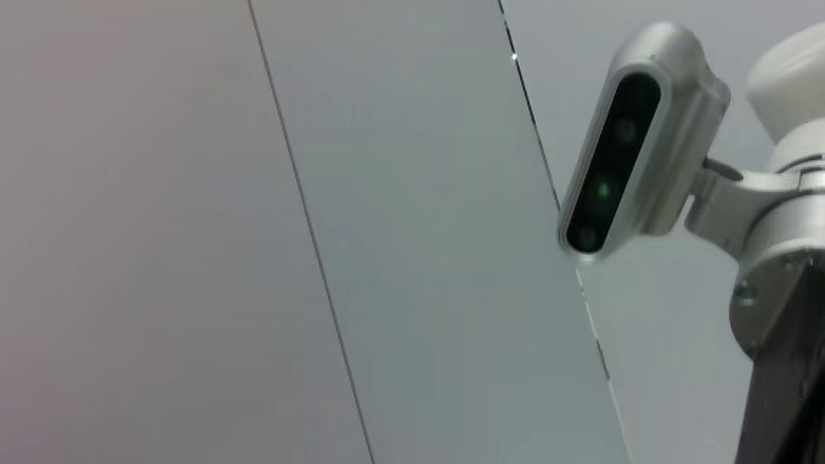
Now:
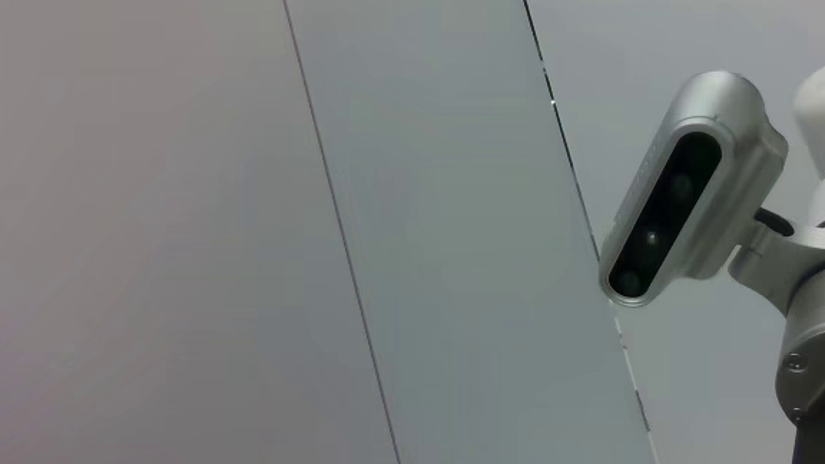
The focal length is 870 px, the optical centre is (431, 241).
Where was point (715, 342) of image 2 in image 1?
[675, 297]
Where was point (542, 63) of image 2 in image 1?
[503, 16]
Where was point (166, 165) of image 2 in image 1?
[116, 122]
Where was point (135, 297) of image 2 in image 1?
[87, 258]
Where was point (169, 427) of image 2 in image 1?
[126, 389]
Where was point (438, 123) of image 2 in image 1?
[399, 80]
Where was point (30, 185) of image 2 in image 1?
out of view
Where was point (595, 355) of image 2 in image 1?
[557, 312]
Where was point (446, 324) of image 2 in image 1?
[408, 282]
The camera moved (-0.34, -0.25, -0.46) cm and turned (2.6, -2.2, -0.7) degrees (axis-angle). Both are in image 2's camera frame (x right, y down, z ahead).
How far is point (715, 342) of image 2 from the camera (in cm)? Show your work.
In image 1: (675, 297)
Lens distortion: small
Without the rotation = (675, 297) rotated by (-2.6, 2.2, 0.7) degrees = (712, 341)
Disparity in x = 712 - 715 = -3 px, too small to triangulate
Estimated depth ~ 90.7 cm
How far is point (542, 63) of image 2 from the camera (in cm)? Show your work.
In image 1: (503, 16)
Lens distortion: small
Without the rotation = (503, 16) rotated by (-2.6, 2.2, 0.7) degrees = (538, 58)
Disparity in y = 58 - 63 = -5 px, too small to triangulate
Estimated depth ~ 94.1 cm
